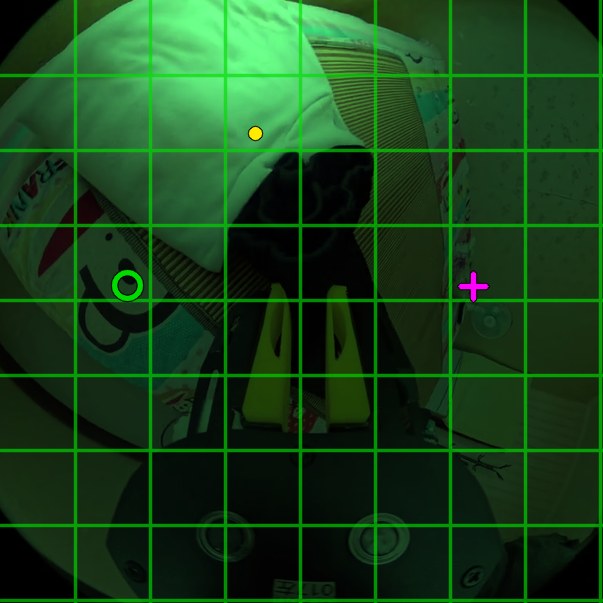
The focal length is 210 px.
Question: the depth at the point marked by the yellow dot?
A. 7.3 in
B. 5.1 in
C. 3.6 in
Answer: A

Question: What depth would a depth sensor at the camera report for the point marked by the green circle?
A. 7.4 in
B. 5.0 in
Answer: A

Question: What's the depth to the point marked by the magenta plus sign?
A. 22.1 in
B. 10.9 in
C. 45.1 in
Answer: C

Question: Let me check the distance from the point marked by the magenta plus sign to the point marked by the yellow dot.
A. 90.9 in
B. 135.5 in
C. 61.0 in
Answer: C

